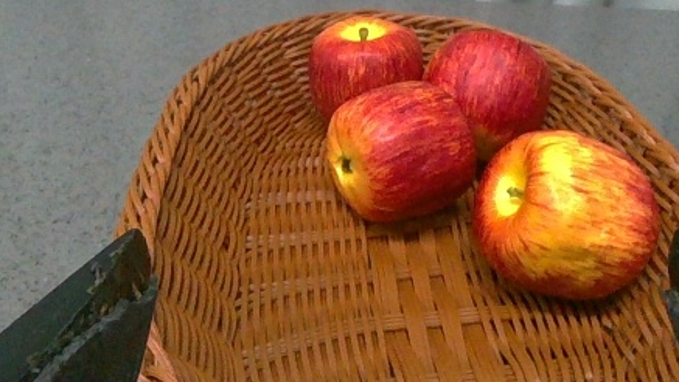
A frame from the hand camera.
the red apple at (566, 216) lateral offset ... 7.5 cm to the right
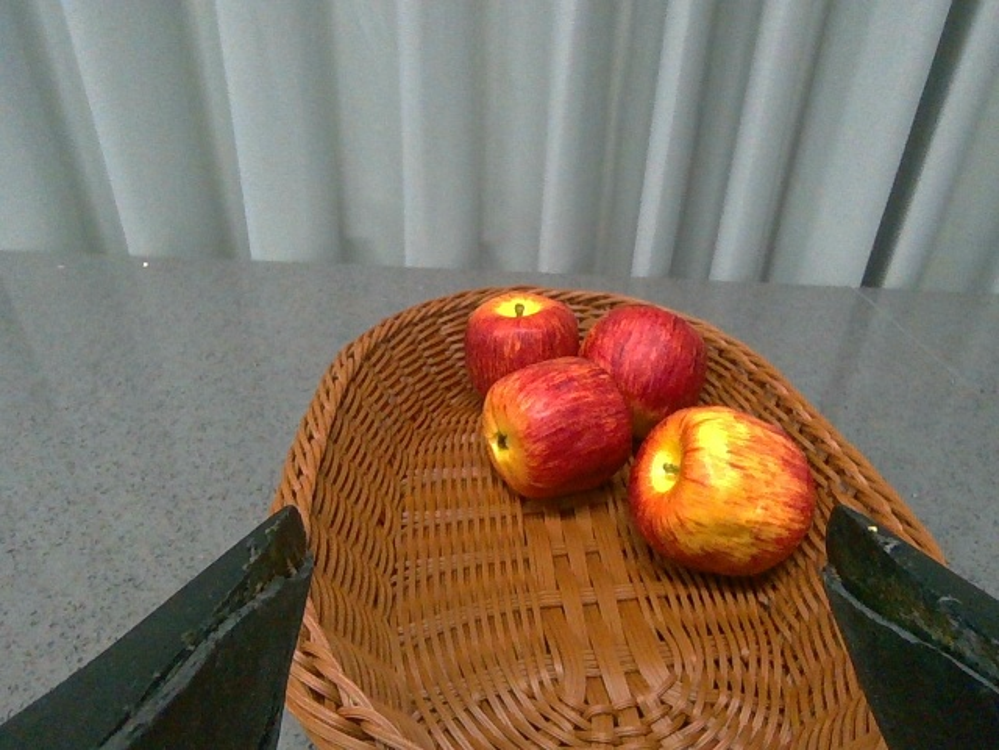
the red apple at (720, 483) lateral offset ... 7.4 cm to the right
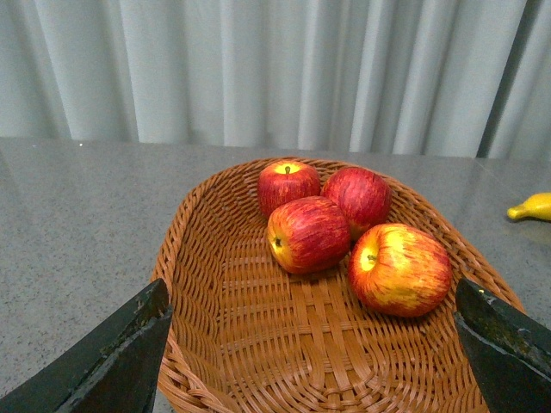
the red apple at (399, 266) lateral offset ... 7.5 cm to the right
